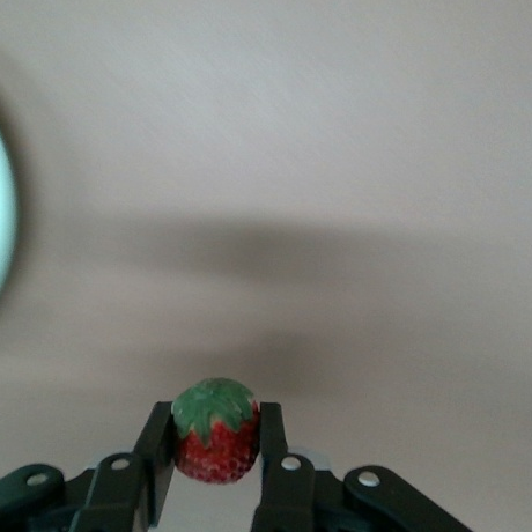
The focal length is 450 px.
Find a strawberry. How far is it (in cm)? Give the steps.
Location: (215, 446)
Opposite edges: (215, 378), (215, 482)
Size in pixels = 482 - 378 = 104 px
Actual size ≈ 3.3 cm
Depth = focal length × actual size / size in pixels = 450 × 3.3 / 104 = 14.3 cm
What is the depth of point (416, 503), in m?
0.100
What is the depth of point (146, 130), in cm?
24.3
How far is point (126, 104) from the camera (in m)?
0.241
